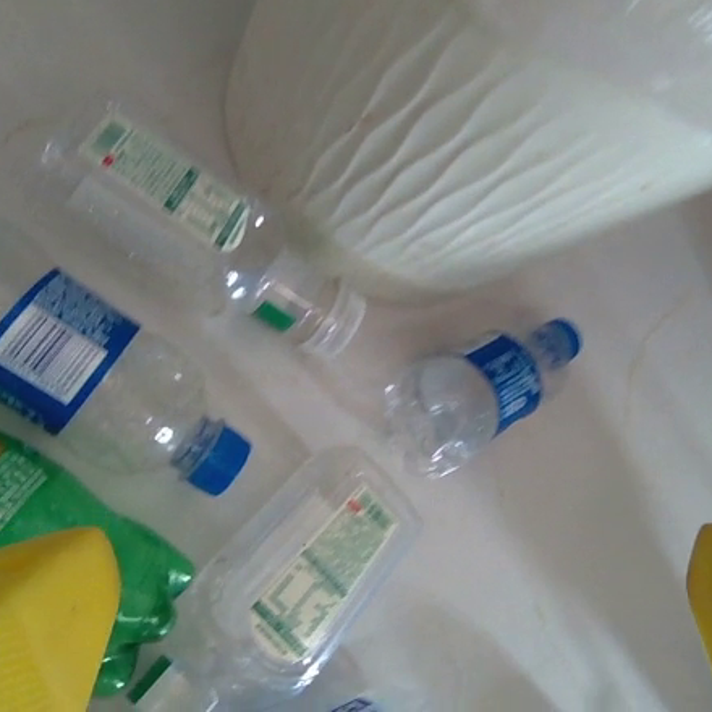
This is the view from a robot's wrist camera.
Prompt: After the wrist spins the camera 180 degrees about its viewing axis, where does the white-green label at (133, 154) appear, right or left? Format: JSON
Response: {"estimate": "right"}

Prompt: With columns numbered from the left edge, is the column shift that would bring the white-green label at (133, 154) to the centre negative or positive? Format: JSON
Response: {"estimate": "positive"}

